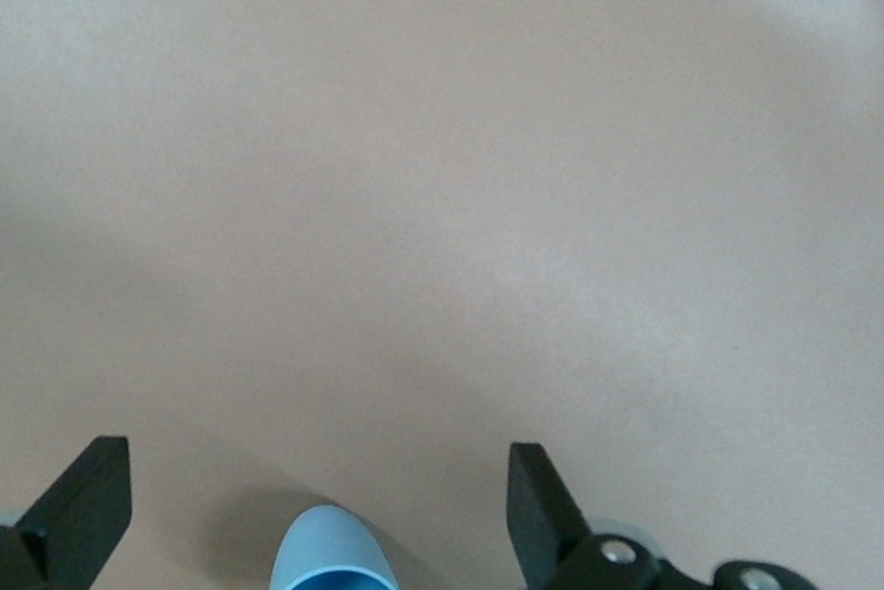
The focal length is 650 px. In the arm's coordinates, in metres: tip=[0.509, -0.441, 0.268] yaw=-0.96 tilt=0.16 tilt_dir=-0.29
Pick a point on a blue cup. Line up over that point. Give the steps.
Blue cup: at (349, 585)
Where the gripper would land: (295, 334)
Offset right in the picture ≈ 0.030 m
Offset up in the picture ≈ -0.160 m
Picture right, in the arm's axes = (cos(yaw), sin(yaw)) = (cos(-0.96), sin(-0.96)) = (0.574, -0.819)
Picture up, in the arm's axes = (-sin(yaw), cos(yaw)) = (0.819, 0.574)
Move = offset right × picture right + offset up × picture up = 0.030 × (0.574, -0.819) + (-0.160) × (0.819, 0.574) = (-0.114, -0.116) m
Target = tip + move = (0.509, -0.441) + (-0.114, -0.116) = (0.395, -0.557) m
Distance to move = √((-0.114)² + (-0.116)²) = 0.163 m
Lined up already (within 0.02 m)? 0.163 ≥ 0.02, so no
